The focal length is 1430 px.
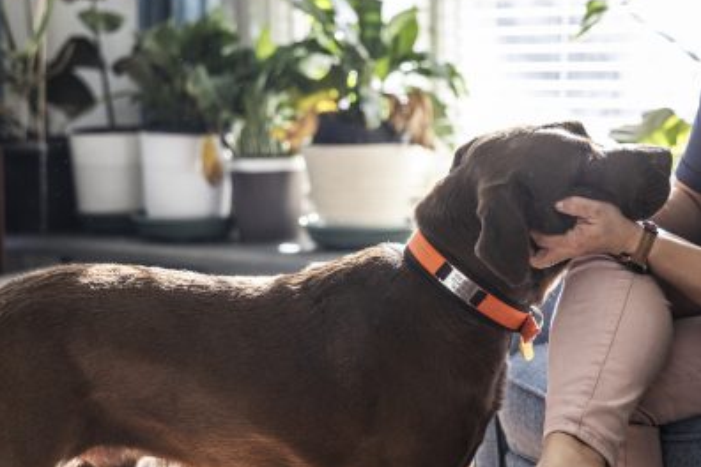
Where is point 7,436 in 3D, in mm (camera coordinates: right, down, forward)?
(-401, 238, 1710)

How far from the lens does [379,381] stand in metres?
1.70

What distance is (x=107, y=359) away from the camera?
173 cm

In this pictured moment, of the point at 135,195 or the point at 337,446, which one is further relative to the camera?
the point at 135,195

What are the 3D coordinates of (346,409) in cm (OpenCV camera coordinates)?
(0, 21, 170)

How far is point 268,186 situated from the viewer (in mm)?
3913

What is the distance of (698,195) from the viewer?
7.34 feet

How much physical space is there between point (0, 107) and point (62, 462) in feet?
9.04

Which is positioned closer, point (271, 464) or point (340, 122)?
point (271, 464)

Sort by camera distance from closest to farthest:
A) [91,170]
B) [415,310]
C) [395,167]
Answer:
1. [415,310]
2. [395,167]
3. [91,170]

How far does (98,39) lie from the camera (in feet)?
14.1

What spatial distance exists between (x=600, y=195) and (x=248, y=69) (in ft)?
7.24

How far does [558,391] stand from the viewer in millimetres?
1856

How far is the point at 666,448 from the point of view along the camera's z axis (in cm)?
191

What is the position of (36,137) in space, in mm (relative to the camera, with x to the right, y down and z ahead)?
(-952, -294, 4409)

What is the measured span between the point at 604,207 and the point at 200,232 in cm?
237

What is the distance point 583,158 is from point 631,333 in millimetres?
260

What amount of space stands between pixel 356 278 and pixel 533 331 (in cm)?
23

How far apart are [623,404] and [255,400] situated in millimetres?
478

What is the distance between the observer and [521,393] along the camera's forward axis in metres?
2.14

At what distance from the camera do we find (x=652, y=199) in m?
1.79

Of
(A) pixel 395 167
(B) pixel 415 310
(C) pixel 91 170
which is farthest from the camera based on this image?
(C) pixel 91 170

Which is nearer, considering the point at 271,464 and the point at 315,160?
the point at 271,464
